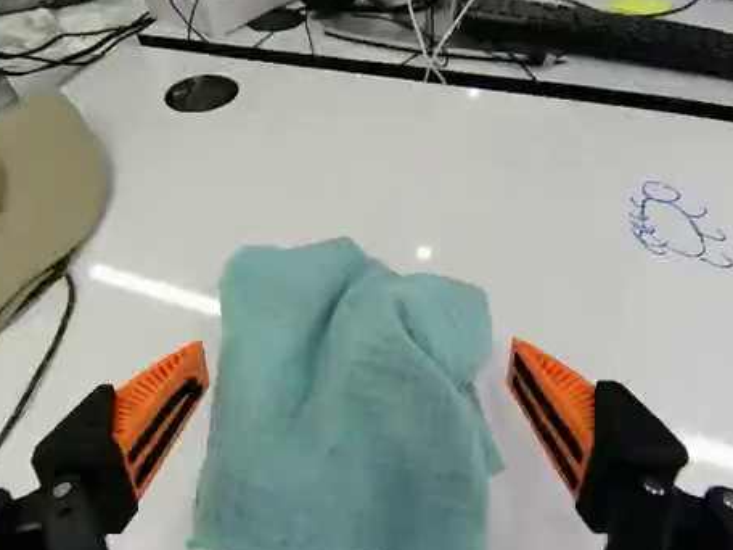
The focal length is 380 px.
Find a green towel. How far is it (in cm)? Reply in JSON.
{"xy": [346, 418], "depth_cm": 18.2}
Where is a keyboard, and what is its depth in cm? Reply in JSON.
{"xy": [627, 39], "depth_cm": 47.4}
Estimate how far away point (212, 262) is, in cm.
30.9
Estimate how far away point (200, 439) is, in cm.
22.7
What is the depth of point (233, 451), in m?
0.178
